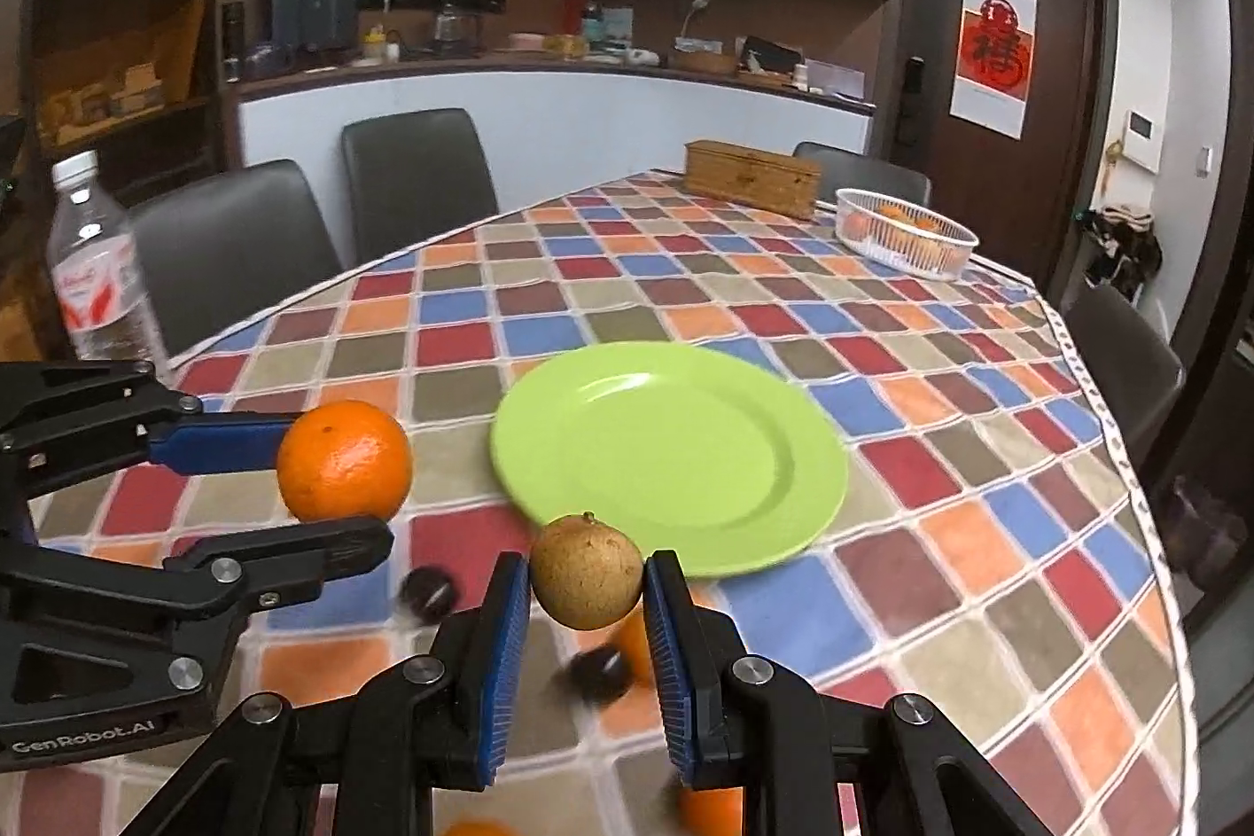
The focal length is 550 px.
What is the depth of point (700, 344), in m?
0.461
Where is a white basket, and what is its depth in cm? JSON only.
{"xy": [934, 250], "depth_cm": 67.4}
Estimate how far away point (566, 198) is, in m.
0.869
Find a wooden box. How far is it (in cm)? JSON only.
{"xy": [777, 183], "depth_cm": 86.8}
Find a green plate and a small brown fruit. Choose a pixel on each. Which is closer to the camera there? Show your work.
Green plate: at (693, 450), depth ≈ 34.0 cm
Small brown fruit: at (585, 570), depth ≈ 10.8 cm
Depths: 10.8 < 34.0
Answer: small brown fruit
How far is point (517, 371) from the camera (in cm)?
41.4
